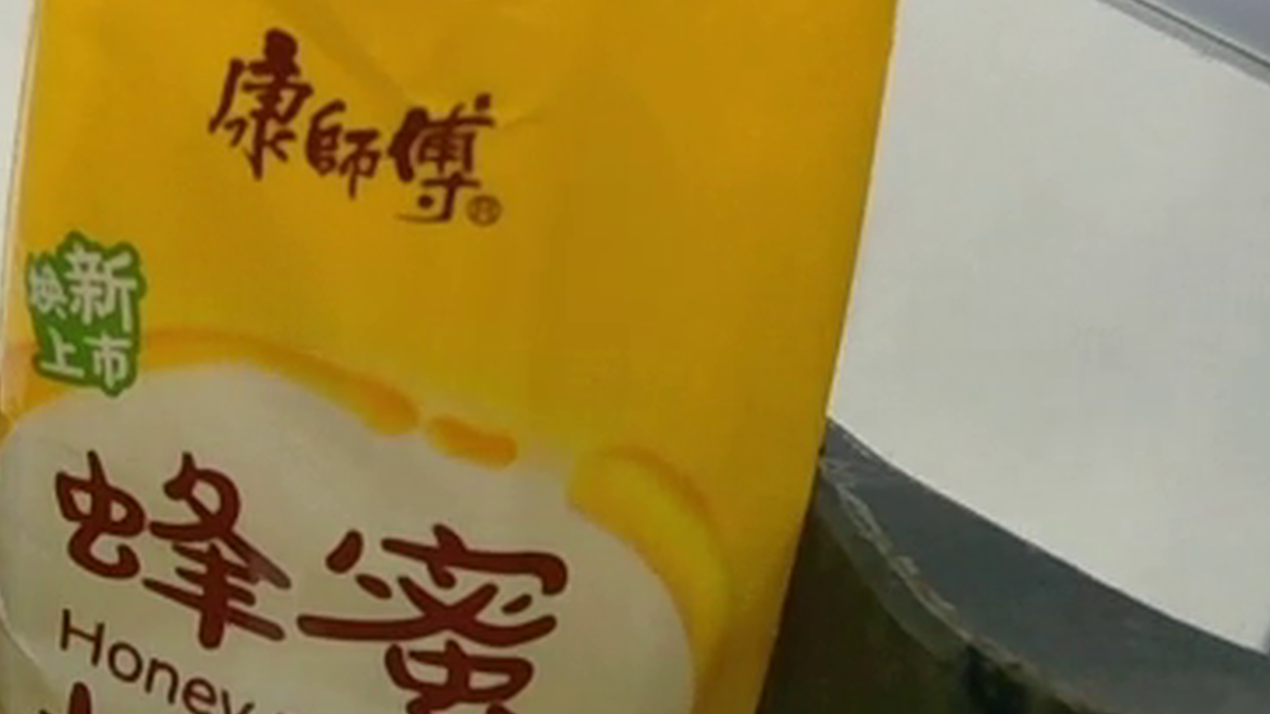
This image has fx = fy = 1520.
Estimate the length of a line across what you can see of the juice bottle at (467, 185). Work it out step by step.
Physical size ≈ 4.7 cm
Edges: (21, 149), (858, 217)
Size in pixels = sqrt((858 - 21)^2 + (217 - 149)^2) = 840 px
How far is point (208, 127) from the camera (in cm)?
7.7
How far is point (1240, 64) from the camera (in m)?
0.758
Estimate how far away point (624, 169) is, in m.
0.078
